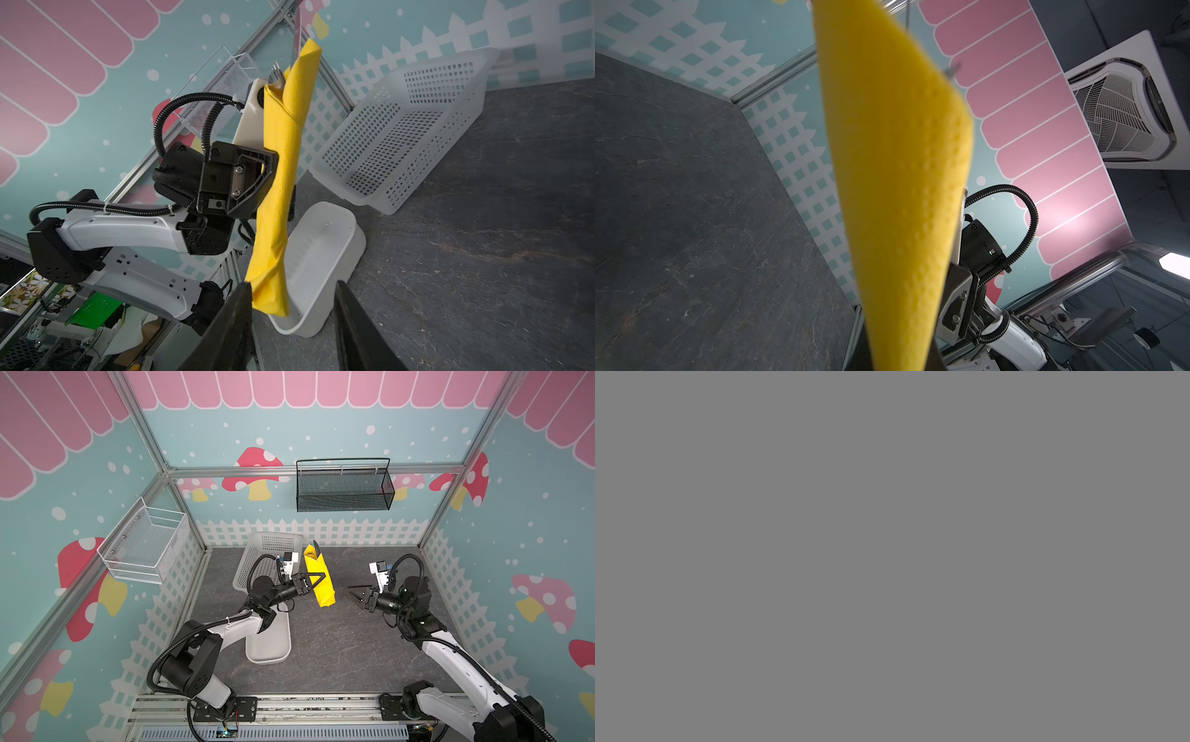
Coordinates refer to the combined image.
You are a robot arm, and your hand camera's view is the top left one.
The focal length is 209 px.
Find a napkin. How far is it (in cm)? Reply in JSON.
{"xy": [283, 167], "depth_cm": 14.2}
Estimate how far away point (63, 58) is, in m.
0.54
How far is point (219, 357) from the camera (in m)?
0.06
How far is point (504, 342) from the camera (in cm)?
22.8
